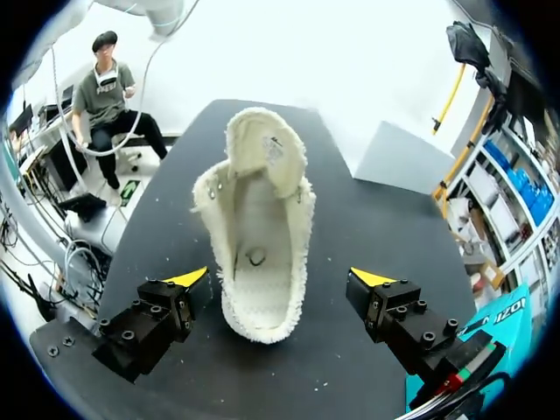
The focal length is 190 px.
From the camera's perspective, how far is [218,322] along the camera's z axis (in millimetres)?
153

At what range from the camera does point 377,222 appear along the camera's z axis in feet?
0.969

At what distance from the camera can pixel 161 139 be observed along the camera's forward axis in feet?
3.608

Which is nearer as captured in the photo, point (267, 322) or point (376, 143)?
point (267, 322)

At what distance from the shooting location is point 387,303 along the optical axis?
0.062m

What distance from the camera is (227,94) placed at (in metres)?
1.254

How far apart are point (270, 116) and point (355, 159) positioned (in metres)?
0.270

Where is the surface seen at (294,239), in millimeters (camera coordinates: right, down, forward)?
(11, 28, 161)

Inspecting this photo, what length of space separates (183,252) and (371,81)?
164.8 centimetres

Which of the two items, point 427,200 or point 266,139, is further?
point 427,200

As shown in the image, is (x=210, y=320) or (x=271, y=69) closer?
(x=210, y=320)

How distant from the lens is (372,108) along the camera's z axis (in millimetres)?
298

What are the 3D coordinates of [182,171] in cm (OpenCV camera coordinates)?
(-17.1, -6.2, 28.5)

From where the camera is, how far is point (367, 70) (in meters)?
1.045

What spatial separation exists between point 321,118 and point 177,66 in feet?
4.393

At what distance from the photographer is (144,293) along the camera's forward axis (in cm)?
6.2

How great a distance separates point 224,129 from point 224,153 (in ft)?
0.349
